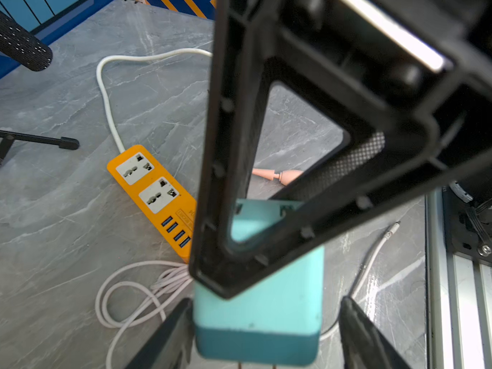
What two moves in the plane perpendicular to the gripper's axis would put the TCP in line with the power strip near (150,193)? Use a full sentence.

To line the gripper up with the power strip near (150,193) in its own frame, it should move 13.5 centimetres left and 5.8 centimetres down.

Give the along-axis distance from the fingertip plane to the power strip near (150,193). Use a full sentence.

The fingertips would draw level with the power strip near (150,193) after a forward move of 17.7 centimetres.

